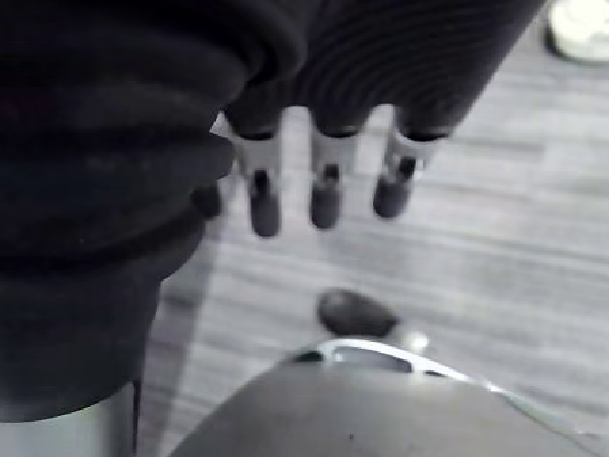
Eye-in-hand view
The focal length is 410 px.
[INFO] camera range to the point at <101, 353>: 6.7cm
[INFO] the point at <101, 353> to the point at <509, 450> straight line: 12.2cm
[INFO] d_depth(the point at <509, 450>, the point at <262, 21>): 6.9cm
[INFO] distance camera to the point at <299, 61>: 6.6cm
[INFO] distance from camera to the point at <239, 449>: 9.9cm
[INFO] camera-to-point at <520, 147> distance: 56.0cm
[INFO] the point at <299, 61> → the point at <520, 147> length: 58.1cm
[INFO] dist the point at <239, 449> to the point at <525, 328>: 51.6cm
